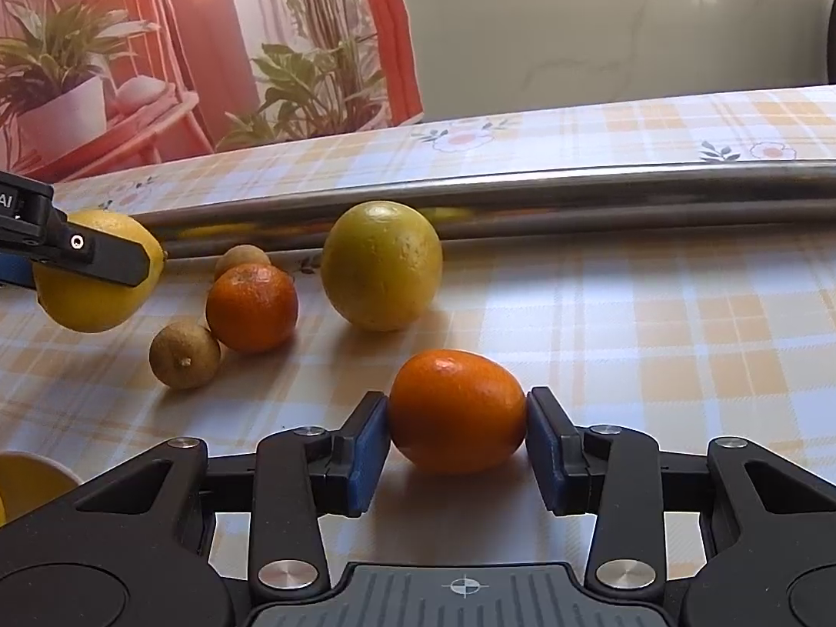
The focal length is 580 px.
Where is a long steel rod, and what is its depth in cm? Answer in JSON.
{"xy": [623, 197], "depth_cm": 22.5}
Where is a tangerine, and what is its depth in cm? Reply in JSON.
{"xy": [456, 412], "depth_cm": 12.5}
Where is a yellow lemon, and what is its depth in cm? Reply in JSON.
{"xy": [84, 305], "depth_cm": 19.3}
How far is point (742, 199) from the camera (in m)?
0.214
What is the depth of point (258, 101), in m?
0.906
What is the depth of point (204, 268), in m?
0.282
